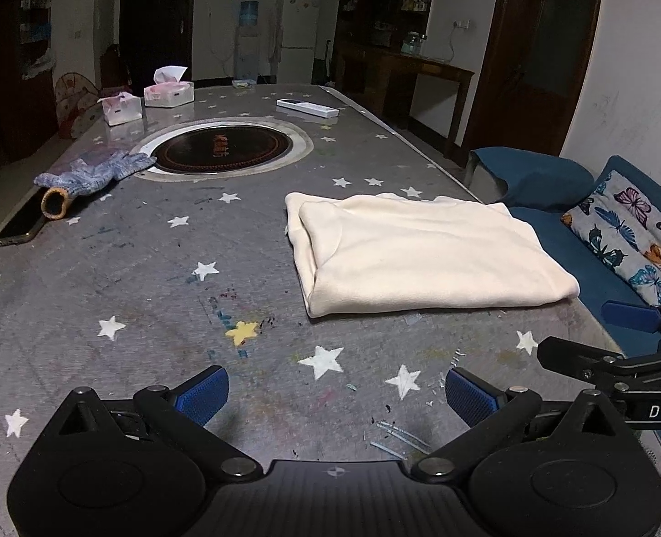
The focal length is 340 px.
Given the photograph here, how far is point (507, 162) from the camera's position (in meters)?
1.12

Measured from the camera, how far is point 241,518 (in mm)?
43

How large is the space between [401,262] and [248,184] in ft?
0.76

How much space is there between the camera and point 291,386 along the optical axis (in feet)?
0.66

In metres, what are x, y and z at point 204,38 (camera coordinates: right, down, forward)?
(-1.755, -3.216, 3.655)

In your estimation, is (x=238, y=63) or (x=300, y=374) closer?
(x=300, y=374)

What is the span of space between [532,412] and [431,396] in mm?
137

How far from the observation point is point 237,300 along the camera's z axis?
9.98 inches

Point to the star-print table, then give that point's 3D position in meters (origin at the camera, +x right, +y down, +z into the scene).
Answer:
(154,286), at (-0.147, 0.013, 0.254)

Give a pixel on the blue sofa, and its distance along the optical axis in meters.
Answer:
(577, 250), 1.025 meters

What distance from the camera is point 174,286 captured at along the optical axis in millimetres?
257

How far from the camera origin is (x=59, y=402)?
6.28 inches

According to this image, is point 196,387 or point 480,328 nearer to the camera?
point 196,387

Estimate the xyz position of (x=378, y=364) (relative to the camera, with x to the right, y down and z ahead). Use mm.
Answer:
(32, 65, 221)

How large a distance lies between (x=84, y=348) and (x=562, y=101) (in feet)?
7.87

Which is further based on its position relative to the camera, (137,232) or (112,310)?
(137,232)

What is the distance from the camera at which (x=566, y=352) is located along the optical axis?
5.60 inches

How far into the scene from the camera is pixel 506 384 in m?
0.21

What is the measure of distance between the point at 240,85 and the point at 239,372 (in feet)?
3.25
